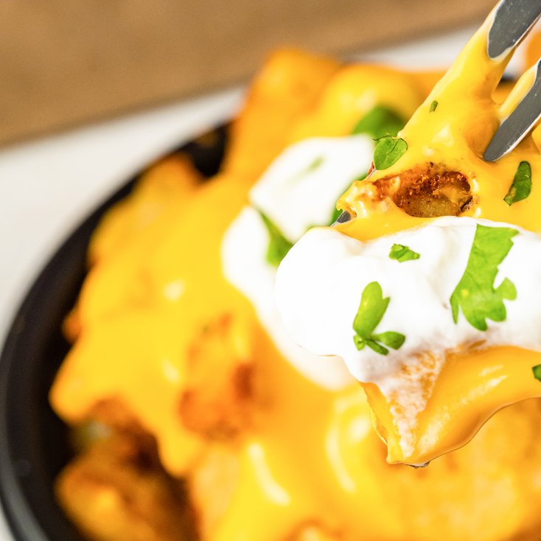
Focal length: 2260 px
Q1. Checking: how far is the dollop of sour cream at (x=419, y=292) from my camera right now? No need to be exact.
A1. ~23 centimeters

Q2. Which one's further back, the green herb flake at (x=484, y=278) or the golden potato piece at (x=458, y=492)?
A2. the golden potato piece

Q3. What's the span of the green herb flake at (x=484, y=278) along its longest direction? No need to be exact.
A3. ~1 centimeter

